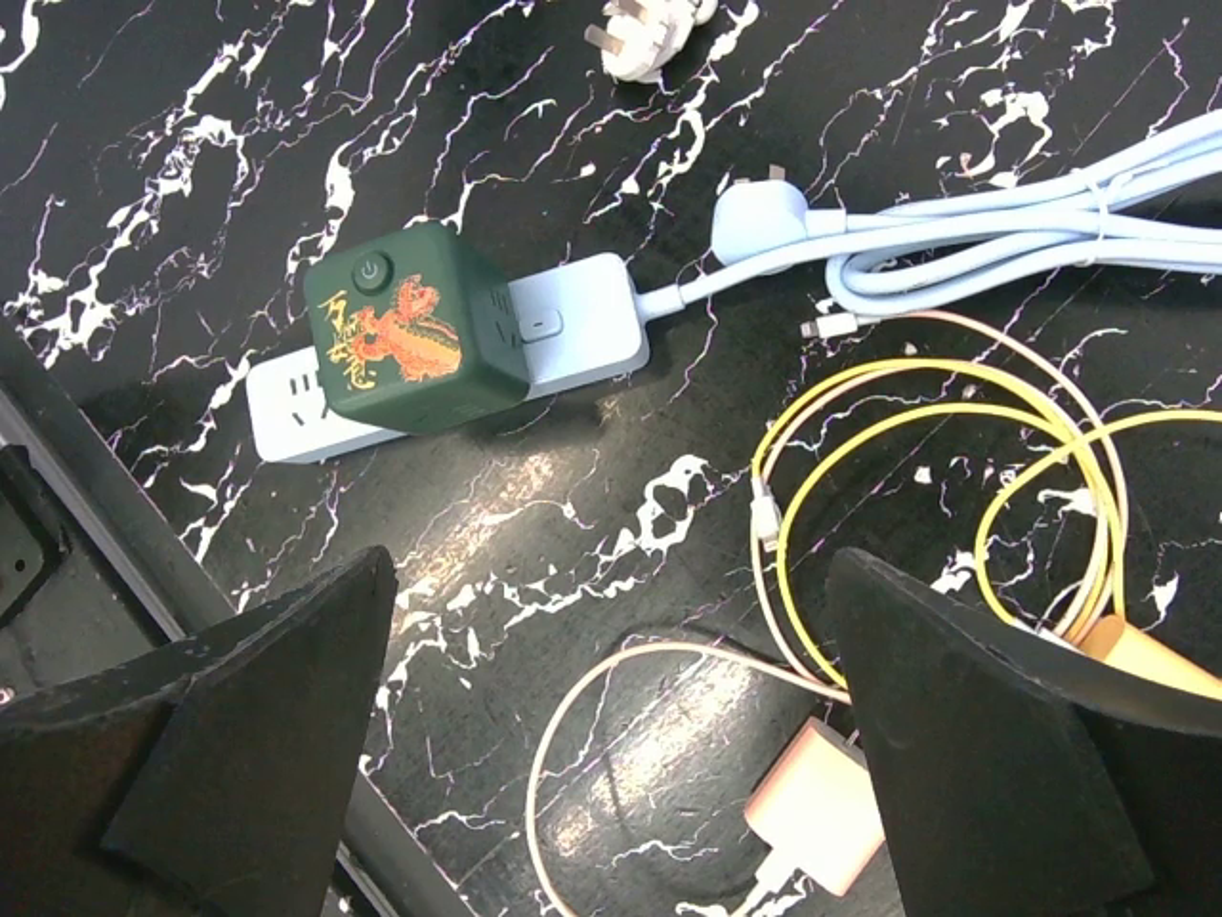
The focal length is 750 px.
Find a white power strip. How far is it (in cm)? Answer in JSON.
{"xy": [579, 323], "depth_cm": 29.0}
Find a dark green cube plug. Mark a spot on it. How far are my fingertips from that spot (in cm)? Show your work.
Where the fingertips would meet: at (609, 564), depth: about 14.9 cm
Dark green cube plug: at (413, 323), depth: about 24.2 cm
Ahead = object depth - fingertip depth = 24.2 - 14.9 = 9.3 cm
Right of the fingertips: about -6.5 cm
Down from the fingertips: about -6.6 cm
Total distance = sqrt(ahead^2 + right^2 + down^2) = sqrt(9.3^2 + (-6.5)^2 + (-6.6)^2) = 13.1 cm
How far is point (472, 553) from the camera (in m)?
0.323
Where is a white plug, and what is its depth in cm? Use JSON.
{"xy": [646, 33], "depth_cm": 29.5}
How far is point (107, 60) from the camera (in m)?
0.389
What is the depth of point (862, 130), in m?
0.299
